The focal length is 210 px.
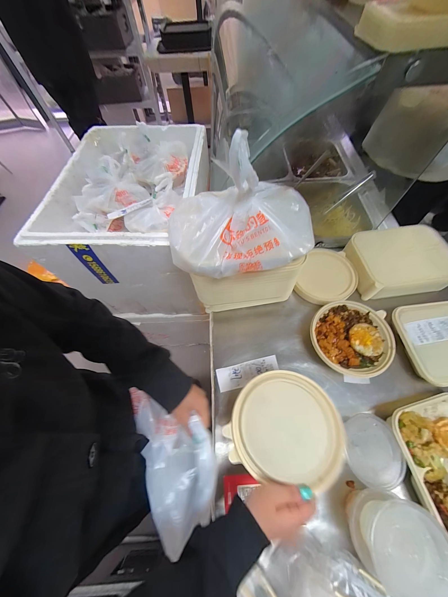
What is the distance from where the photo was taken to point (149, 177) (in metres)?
0.70

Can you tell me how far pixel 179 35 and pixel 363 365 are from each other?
8.306ft

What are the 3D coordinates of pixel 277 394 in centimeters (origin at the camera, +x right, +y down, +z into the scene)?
(9.8, 17.7, 38.1)

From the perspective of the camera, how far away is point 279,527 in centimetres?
27.4

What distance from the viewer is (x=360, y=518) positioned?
349 millimetres

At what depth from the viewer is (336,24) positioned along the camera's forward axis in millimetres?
692

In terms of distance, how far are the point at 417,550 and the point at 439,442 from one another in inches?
7.45

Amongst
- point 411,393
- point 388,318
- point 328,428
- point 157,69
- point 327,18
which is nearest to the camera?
point 328,428

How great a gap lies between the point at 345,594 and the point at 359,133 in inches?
56.68

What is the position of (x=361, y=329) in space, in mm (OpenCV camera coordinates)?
(313, 70, 473)

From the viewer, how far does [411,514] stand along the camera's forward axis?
1.003ft

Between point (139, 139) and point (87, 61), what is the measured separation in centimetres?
164.2

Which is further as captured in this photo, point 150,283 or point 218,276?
point 150,283

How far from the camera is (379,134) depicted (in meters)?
0.83

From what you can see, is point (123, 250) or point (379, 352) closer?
point (379, 352)

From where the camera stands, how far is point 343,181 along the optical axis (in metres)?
0.84

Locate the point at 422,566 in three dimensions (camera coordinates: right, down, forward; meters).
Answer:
(0.269, 0.363, 0.281)

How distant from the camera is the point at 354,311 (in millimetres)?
512

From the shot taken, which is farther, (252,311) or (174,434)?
(252,311)

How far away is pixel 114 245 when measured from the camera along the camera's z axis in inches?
19.97

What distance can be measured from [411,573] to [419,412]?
0.25 meters

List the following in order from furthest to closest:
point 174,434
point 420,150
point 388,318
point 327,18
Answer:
point 420,150 → point 327,18 → point 388,318 → point 174,434

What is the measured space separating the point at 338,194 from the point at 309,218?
2.000 ft
